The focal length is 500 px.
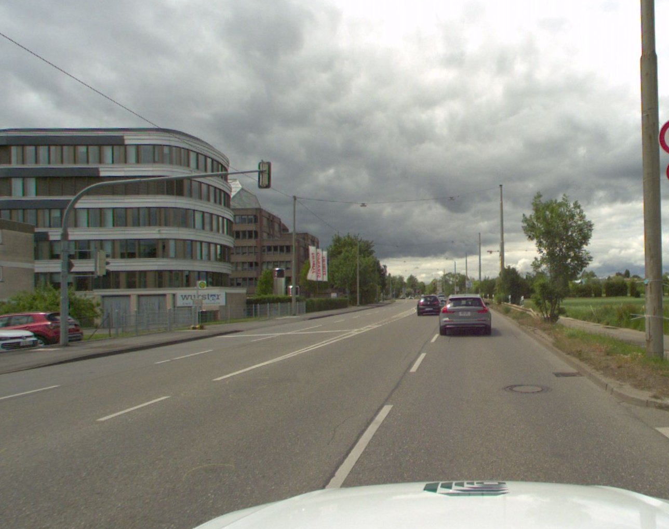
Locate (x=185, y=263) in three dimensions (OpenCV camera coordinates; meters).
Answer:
(-15.64, 0.05, 62.60)

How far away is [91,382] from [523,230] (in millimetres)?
14416

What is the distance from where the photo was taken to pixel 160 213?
62.4 meters

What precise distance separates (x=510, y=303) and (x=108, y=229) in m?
46.7

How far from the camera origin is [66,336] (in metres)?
20.0

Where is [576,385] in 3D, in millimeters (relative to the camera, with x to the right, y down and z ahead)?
(3891, 1917, 7357)

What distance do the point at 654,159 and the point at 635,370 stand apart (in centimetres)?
376

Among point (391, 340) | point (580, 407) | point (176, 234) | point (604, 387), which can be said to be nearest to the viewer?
point (580, 407)

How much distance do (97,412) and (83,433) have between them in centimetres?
140

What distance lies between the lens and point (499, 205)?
4128 cm

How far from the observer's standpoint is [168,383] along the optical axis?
1032cm

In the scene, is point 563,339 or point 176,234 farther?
point 176,234

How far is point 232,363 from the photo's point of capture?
13028 millimetres

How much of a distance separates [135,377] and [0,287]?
41.3m

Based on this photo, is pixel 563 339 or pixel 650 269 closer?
pixel 650 269

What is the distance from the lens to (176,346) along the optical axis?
2123 centimetres

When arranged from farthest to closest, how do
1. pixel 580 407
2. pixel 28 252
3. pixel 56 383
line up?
1. pixel 28 252
2. pixel 56 383
3. pixel 580 407

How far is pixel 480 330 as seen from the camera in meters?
16.8

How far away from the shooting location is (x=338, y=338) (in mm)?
18838

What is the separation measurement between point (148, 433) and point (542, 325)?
15199 mm

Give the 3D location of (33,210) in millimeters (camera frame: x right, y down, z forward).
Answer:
(-31098, -5554, 64975)

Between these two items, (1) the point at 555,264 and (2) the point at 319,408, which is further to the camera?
(1) the point at 555,264

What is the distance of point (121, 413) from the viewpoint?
7611mm
